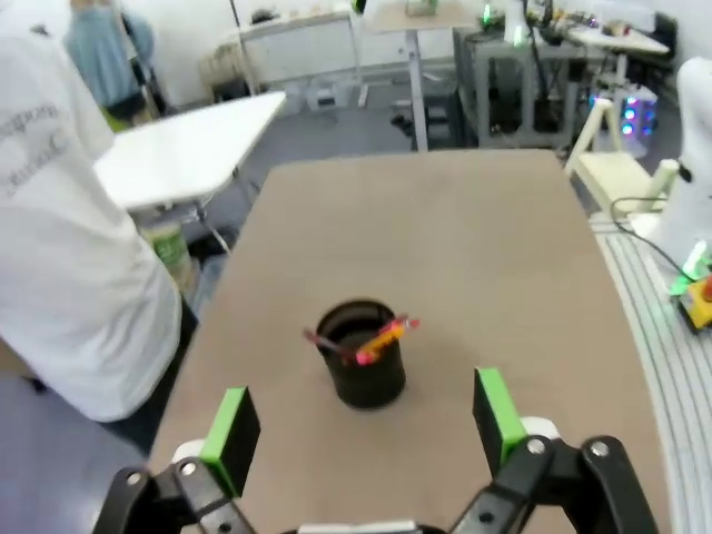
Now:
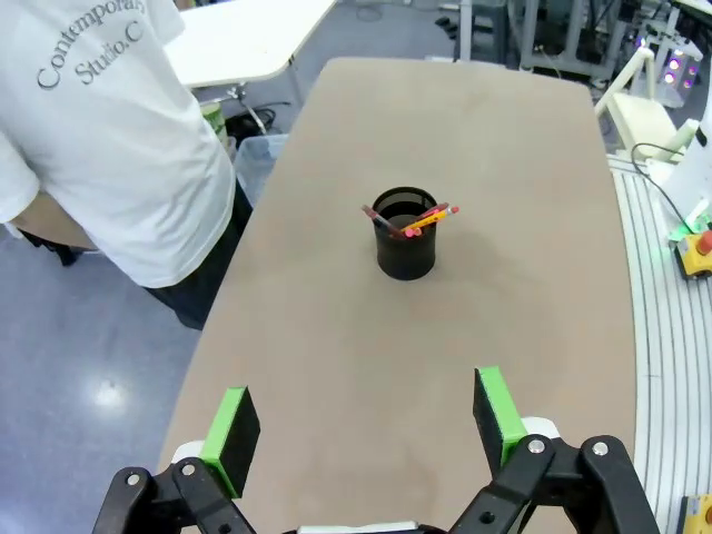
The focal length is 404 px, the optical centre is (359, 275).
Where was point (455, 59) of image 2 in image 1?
[412, 153]
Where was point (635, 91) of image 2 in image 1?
[598, 150]
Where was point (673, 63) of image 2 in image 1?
[629, 113]
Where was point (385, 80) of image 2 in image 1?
[333, 180]
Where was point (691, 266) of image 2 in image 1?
[700, 317]
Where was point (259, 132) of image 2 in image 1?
[225, 255]
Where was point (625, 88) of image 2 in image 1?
[588, 149]
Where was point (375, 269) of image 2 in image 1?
[334, 400]
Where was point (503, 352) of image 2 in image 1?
hidden
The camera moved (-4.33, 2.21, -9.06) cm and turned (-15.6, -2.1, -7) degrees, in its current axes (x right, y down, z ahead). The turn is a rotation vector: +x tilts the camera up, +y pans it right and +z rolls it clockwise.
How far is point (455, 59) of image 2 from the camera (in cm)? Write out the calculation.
Match in image 1: (412, 153)
Lens distortion: too large to triangulate
Estimated depth ≈ 234.8 cm
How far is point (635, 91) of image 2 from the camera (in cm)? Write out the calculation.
Match in image 1: (598, 150)
Lens distortion: too large to triangulate
Estimated depth ≈ 197.8 cm
